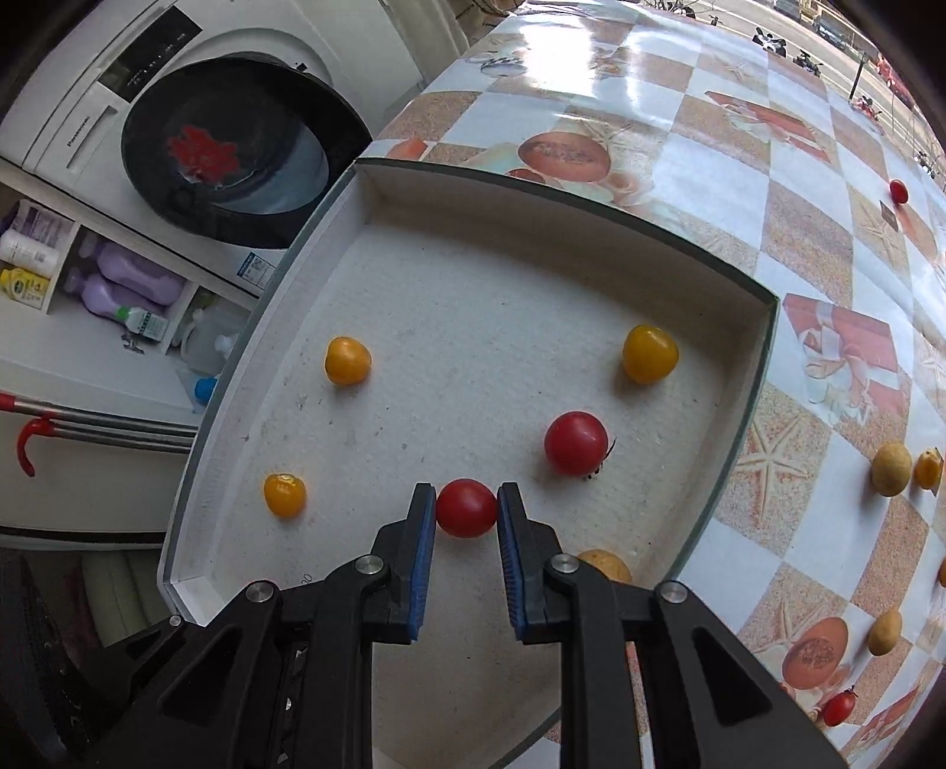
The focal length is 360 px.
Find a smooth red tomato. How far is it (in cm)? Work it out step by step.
Location: (466, 507)
Opposite edges: (466, 478), (466, 538)
Apparent size = 538 − 478 = 60 px
Physical size ≈ 2.1 cm
Depth = focal length × physical size / apparent size = 360 × 2.1 / 60 = 12.6 cm
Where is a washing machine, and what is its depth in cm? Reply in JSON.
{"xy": [225, 141], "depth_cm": 33.3}
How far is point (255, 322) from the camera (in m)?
0.160
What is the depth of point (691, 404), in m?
0.123
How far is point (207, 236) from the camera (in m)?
0.582
